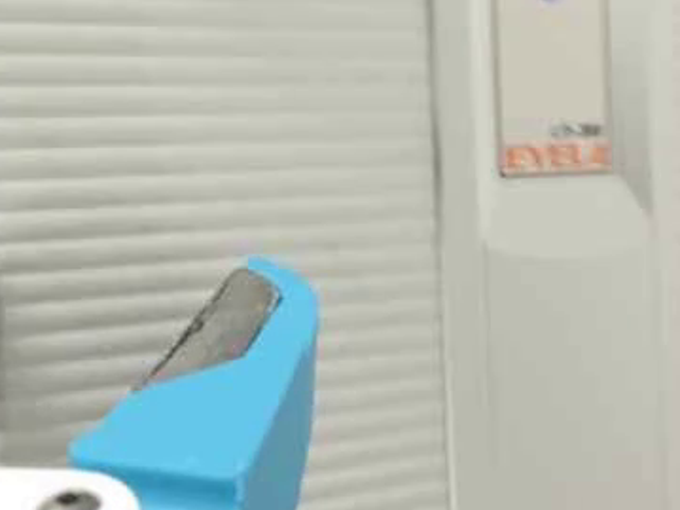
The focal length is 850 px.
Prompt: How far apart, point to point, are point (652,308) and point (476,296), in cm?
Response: 8.2

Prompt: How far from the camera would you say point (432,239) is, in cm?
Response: 29.0

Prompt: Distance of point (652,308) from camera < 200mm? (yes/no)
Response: no

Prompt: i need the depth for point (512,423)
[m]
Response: 0.312

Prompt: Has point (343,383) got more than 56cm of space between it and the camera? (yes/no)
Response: no

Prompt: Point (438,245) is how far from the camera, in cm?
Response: 29.3

